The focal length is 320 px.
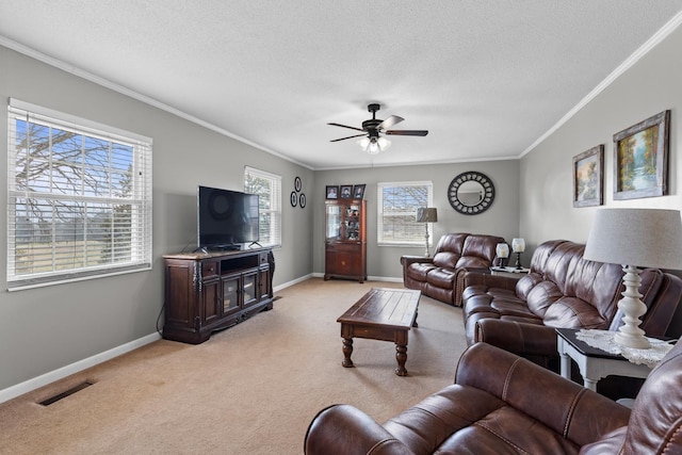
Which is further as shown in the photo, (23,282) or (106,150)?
(106,150)

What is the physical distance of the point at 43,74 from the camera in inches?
95.6

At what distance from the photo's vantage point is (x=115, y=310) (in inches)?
117

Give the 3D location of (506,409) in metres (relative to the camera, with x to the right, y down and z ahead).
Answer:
(0.68, 0.75, 1.32)

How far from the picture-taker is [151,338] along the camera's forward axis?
3297 mm

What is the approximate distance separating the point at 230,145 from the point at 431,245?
4.10m

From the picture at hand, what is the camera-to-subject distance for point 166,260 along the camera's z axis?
3.41 meters

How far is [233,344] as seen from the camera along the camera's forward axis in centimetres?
323

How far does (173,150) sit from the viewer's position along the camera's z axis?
356cm

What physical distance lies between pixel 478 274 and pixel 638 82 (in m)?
2.28

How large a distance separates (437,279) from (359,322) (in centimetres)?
255

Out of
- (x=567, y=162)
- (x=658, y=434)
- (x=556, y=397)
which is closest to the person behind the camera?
(x=658, y=434)

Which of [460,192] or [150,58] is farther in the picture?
[460,192]

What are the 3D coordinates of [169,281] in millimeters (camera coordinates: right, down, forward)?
(-1803, 573, 3396)

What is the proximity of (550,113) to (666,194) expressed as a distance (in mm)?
1884

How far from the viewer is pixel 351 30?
205 cm

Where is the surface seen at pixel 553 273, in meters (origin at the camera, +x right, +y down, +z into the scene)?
(1.97, 0.42, 2.99)

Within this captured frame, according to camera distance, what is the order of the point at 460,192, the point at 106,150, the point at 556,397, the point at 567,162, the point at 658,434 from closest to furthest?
the point at 658,434, the point at 556,397, the point at 106,150, the point at 567,162, the point at 460,192

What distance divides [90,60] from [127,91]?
1.75ft

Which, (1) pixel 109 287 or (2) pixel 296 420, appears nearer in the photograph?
(2) pixel 296 420

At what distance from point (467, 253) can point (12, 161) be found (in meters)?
5.49

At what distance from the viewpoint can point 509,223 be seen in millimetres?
5930

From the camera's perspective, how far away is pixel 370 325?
2.67m
